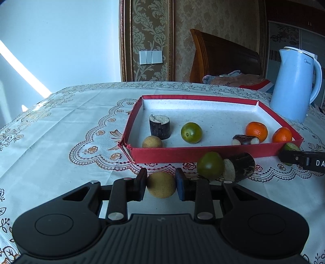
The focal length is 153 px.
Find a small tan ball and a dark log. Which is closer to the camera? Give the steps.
Small tan ball: pixel (152, 142), depth ~ 20.5 cm
Dark log: pixel (241, 167), depth ~ 15.7 cm
Compare the depths: 15.7 < 20.5
Answer: dark log
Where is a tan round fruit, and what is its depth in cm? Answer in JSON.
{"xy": [161, 184], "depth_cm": 13.1}
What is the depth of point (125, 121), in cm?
31.2
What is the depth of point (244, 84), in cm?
112.0
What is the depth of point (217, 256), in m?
0.037
